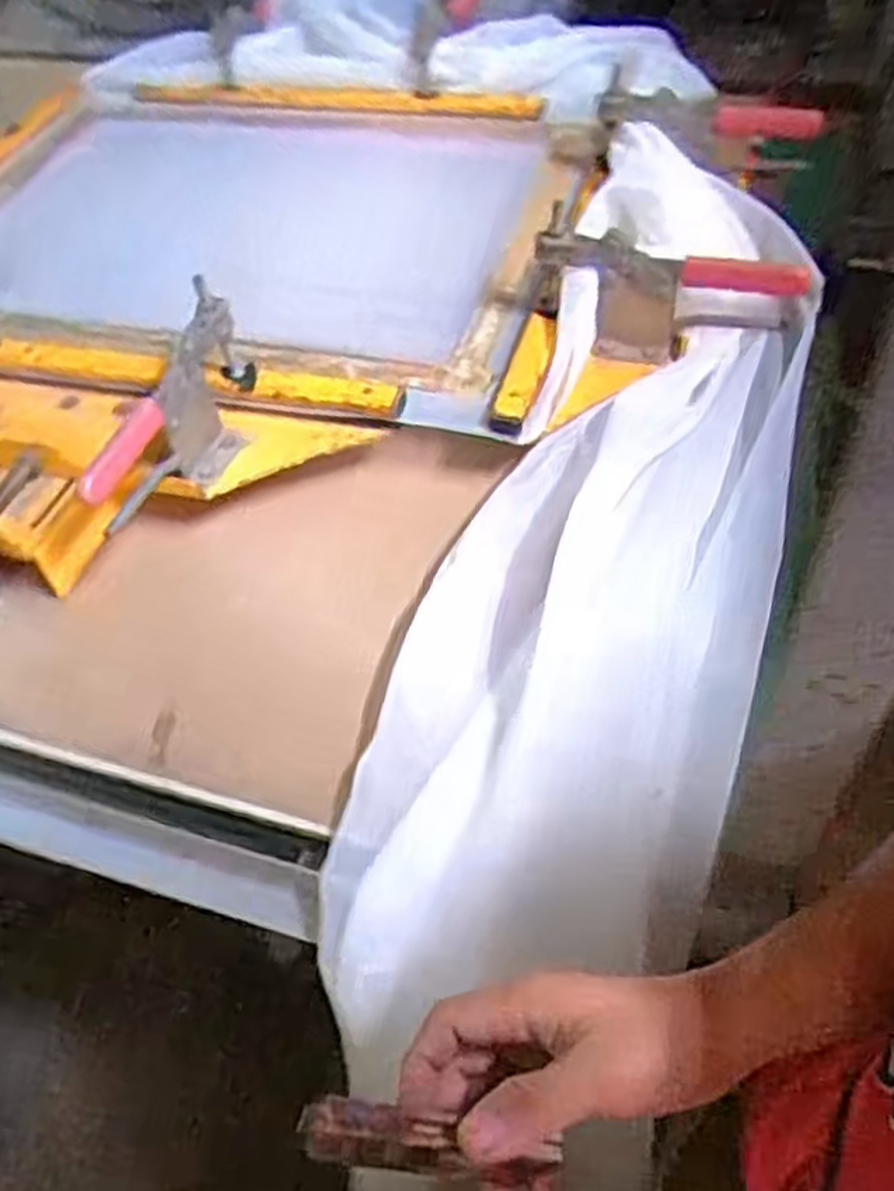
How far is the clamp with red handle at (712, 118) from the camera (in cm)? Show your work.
Edges: (605, 90), (819, 137)
Real span ≈ 24.2 cm
Span in the image = √((819 - 605)² + (137 - 90)²) = 219 px
Focal length ≈ 920 px
Distance = focal length · real span / span in the image = 920 · 24.2 / 219 = 101.7 cm
